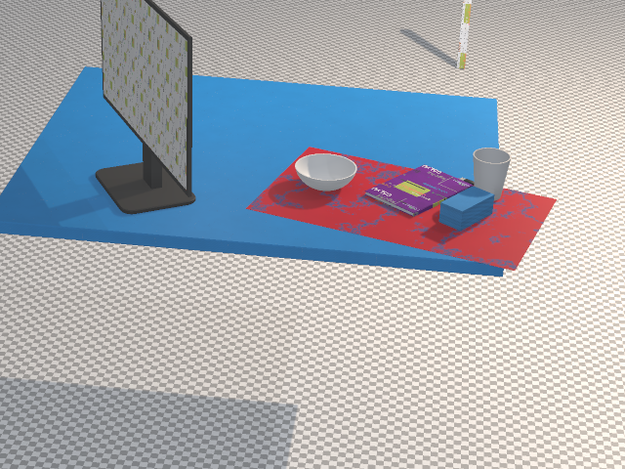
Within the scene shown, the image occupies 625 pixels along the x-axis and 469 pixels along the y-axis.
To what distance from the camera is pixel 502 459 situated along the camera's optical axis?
11.314 ft

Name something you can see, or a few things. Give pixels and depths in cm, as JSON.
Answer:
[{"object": "monitor", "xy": [148, 104], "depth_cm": 296.9}, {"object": "book", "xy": [417, 190], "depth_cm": 314.0}]

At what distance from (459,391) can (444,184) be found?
2.454 feet

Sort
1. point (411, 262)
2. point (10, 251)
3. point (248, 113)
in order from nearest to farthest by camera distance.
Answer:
point (411, 262) < point (248, 113) < point (10, 251)

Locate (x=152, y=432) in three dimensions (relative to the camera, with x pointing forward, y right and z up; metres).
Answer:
(3.484, -0.393, -0.487)

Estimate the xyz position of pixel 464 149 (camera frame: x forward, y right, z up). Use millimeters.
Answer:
(3364, 361, 201)

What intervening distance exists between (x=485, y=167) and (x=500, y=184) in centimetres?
5.8

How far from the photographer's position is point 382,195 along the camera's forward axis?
3107 mm

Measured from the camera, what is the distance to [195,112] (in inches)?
137.30

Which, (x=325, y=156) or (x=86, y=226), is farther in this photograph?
(x=325, y=156)

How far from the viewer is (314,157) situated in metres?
3.20

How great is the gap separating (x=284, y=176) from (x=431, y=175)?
1.091ft

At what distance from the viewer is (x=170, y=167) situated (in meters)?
2.91

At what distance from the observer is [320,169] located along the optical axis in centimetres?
319.9

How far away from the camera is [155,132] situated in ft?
9.71

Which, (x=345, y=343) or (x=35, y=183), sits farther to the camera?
(x=345, y=343)

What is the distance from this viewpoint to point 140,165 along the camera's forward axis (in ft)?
10.46

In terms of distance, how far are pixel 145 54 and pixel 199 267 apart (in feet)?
4.47
